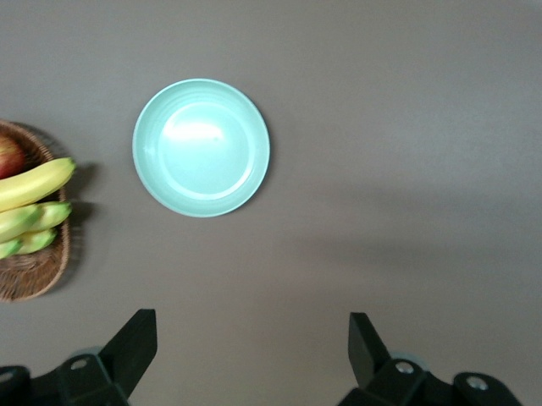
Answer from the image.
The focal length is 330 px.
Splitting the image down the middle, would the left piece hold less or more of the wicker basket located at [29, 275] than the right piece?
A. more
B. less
A. more
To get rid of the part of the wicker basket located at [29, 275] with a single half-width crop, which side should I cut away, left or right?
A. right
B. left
B. left
